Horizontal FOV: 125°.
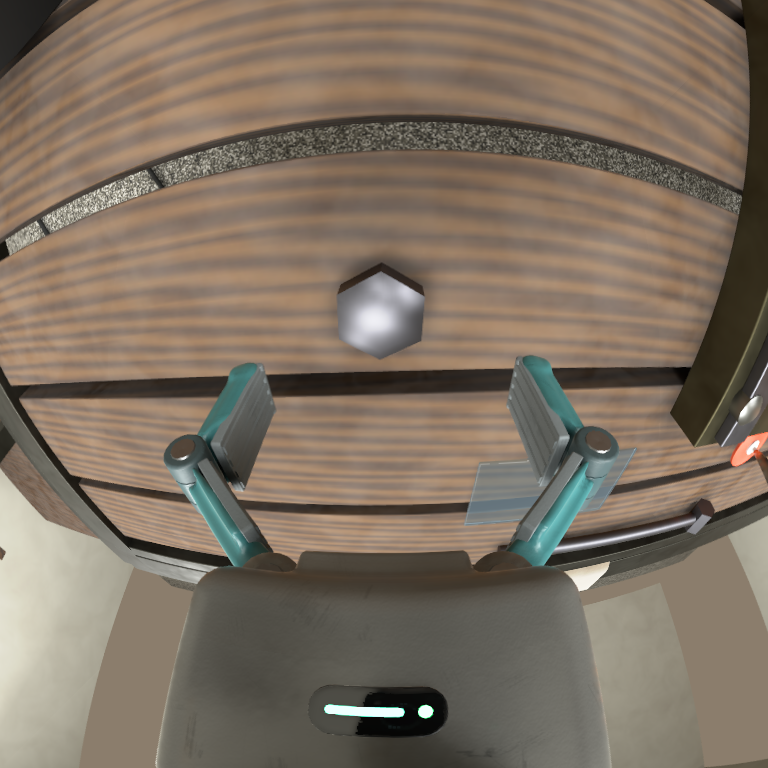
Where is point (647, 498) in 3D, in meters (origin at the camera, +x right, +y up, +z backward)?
(0.317, -0.138, -0.325)

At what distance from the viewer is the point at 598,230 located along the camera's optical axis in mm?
161

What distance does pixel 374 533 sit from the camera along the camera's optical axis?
345 mm

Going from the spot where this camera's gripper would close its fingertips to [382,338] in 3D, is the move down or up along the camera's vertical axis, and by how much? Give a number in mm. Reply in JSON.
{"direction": "up", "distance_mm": 23}

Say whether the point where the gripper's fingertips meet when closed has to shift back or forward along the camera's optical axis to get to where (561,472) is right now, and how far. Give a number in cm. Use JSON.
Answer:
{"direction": "back", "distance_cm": 5.4}

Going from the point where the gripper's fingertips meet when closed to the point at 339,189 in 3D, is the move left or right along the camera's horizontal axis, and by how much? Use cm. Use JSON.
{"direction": "left", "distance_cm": 2.4}

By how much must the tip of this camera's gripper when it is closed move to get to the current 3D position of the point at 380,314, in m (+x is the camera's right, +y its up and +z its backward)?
(-0.004, 0.035, -0.038)

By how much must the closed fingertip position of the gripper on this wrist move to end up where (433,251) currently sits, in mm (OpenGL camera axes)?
(24, 70, -39)

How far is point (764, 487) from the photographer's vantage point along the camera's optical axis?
35.9 centimetres

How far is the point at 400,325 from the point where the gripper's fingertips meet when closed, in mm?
52

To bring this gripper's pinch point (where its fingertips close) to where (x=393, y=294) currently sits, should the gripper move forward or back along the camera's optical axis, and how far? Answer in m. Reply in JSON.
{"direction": "forward", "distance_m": 0.033}

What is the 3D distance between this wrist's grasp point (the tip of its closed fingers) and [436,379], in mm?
114

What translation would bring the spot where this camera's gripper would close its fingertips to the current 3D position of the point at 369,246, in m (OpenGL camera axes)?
(-0.010, 0.072, -0.038)

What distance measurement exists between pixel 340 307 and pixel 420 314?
0.041 m

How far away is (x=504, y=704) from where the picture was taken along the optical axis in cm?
3.2

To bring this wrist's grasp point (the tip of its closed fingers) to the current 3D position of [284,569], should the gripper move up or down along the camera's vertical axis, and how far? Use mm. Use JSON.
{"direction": "down", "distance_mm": 39}

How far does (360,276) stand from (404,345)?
44 millimetres

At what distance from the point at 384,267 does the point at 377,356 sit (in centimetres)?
4.9

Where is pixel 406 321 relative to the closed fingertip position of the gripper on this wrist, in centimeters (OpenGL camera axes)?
(0.9, 3.1, -4.0)

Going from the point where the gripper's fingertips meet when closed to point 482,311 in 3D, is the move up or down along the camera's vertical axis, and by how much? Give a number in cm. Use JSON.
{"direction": "up", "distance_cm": 4.2}
